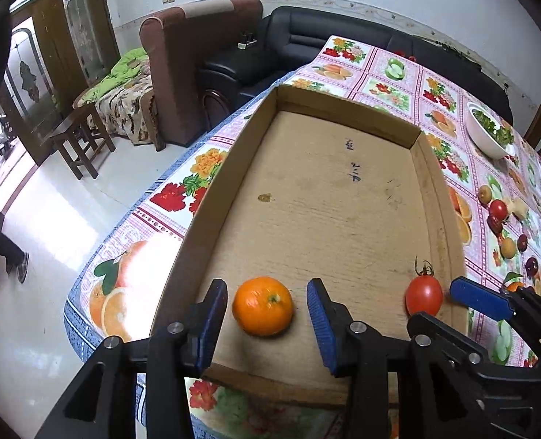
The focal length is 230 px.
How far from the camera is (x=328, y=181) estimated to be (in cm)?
20.7

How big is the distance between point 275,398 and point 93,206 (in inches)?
63.09

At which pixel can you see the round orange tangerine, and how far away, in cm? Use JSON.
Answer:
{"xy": [262, 305], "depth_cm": 11.5}

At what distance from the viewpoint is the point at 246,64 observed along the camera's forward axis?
103.8cm

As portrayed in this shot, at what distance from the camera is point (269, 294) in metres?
0.119

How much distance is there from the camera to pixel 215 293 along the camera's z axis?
100 millimetres

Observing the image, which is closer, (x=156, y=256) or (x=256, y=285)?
(x=256, y=285)

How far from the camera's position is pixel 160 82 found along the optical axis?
0.981 meters

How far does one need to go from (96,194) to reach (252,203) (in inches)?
61.98

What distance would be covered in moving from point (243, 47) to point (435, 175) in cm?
146.2

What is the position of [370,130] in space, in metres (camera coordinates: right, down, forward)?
(0.131, -0.118, 0.259)

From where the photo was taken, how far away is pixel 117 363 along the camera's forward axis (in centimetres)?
5.0

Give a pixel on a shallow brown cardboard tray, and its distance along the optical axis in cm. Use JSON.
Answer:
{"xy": [350, 107], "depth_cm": 24.5}

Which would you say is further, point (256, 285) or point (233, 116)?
point (233, 116)

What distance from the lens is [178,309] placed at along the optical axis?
0.123 m

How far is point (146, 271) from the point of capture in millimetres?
153

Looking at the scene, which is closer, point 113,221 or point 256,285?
point 256,285

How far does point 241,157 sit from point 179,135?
1.328 m

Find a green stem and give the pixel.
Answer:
(424,270)

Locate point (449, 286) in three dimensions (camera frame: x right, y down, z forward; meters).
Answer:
(0.148, 0.054, 0.136)
